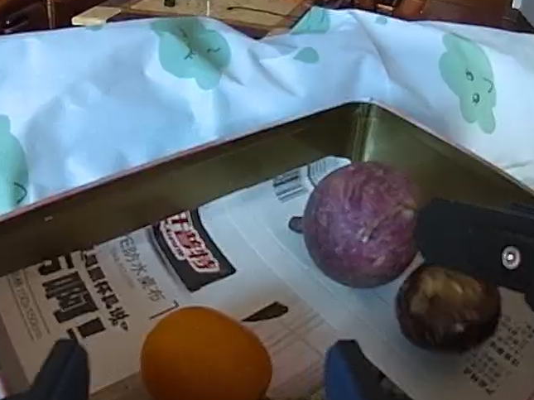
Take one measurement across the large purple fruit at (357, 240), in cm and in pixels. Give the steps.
Actual size ~ 4.7 cm
Endpoints: (356, 288), (360, 162)
Size in pixels = sqrt((360 - 356)**2 + (288 - 162)**2) = 126 px
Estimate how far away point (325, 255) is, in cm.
18.2
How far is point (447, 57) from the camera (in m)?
0.275
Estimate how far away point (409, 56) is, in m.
0.273
